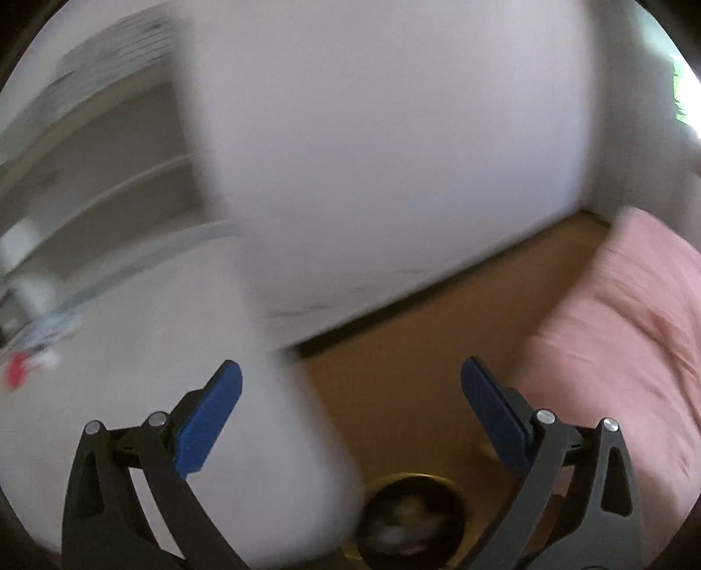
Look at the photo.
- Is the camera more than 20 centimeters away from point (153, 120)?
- Yes.
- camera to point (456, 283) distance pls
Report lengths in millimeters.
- Somewhere near 1113 millimeters.
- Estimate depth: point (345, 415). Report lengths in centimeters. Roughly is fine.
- Roughly 73 centimeters.
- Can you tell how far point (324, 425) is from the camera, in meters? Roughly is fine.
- Around 0.71 meters.
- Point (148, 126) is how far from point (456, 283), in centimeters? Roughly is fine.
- Best guess: 120 centimeters.
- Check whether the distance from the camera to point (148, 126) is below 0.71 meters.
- Yes.
